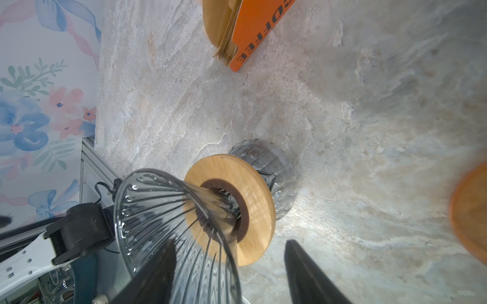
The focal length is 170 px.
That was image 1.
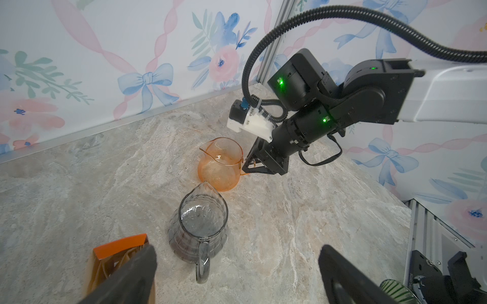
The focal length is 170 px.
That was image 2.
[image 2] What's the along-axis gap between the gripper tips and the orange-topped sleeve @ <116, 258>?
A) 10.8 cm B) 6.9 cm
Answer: B)
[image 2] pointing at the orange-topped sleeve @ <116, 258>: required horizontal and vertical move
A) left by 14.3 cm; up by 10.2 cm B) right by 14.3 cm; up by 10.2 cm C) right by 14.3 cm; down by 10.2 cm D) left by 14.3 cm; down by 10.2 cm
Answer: D)
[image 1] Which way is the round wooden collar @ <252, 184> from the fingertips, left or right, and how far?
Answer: Right by 2.0 cm.
